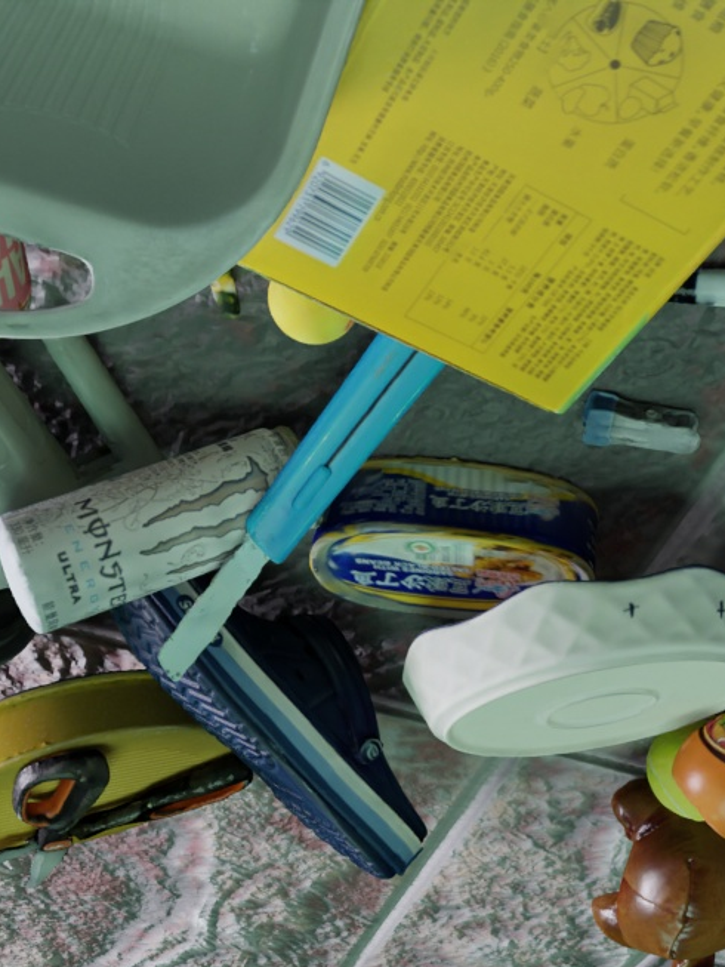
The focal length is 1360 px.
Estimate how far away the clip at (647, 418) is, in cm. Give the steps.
Edges: (582, 418), (698, 429)
True span ≈ 5.6 cm
Apparent span = √((698 − 582)² + (429 − 418)²) = 117 px
Depth = focal length × true span / apparent span = 1360 × 5.6 / 117 = 65.1 cm
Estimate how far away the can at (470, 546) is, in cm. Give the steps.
Edges: (314, 530), (593, 550)
True span ≈ 14.5 cm
Apparent span = √((593 − 314)² + (550 − 530)²) = 280 px
Depth = focal length × true span / apparent span = 1360 × 14.5 / 280 = 70.4 cm
